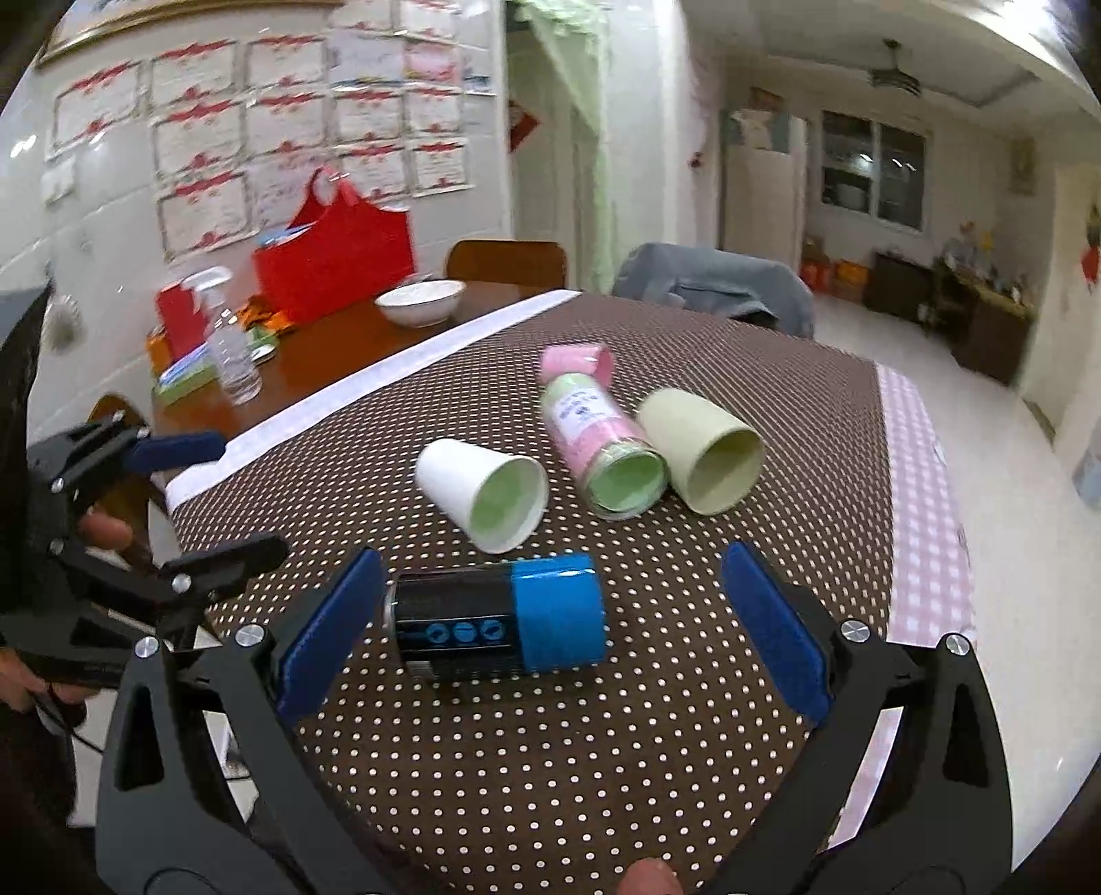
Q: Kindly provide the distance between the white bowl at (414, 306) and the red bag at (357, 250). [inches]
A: A string stretched from the white bowl at (414, 306) to the red bag at (357, 250) would measure 15.1 inches.
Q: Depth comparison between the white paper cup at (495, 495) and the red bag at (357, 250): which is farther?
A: When the white paper cup at (495, 495) and the red bag at (357, 250) are compared by camera distance, the farther is the red bag.
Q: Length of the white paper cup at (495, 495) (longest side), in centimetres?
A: The span of the white paper cup at (495, 495) along its longest direction is 9.7 centimetres.
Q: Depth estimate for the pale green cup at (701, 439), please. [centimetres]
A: The camera is separated from the pale green cup at (701, 439) by 28.9 centimetres.
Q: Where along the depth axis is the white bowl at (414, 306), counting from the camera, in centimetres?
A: The z-distance from the camera to the white bowl at (414, 306) is 68.6 centimetres.
